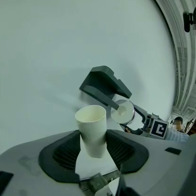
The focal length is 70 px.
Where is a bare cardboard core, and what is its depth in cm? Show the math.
Pixel: (126, 116)
Endpoints: (110, 111), (134, 111)
Span in the image = 134 − 110 = 24 px
Actual span ≈ 9.6 cm
Depth = focal length × actual span ÷ span in the image = 70 × 9.6 ÷ 24 = 28.0 cm
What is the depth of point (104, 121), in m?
0.084
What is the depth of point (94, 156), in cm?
10.0
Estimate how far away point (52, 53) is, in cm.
19.5
